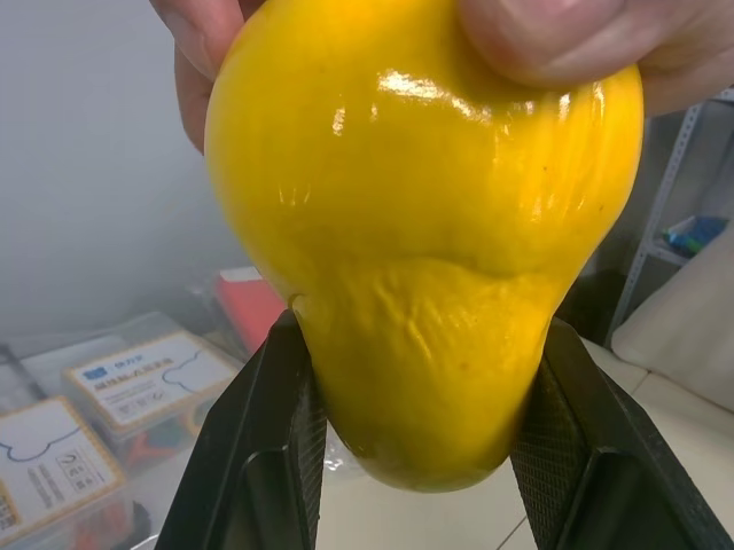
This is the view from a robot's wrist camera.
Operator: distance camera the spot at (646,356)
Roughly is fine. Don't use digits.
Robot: sixty-five centimetres
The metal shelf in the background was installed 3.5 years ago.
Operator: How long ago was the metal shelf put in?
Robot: The metal shelf was installed 3.5 years ago.
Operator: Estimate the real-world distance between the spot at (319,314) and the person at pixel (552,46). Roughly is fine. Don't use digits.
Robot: four centimetres
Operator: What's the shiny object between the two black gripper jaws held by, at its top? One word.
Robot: Hand
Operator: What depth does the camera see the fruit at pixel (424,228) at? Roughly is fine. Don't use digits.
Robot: six centimetres
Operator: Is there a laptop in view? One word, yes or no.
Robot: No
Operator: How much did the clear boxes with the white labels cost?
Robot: I can't tell the price of the boxes from the photo.
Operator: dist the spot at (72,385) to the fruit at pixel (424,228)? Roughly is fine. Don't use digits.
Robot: forty-four centimetres
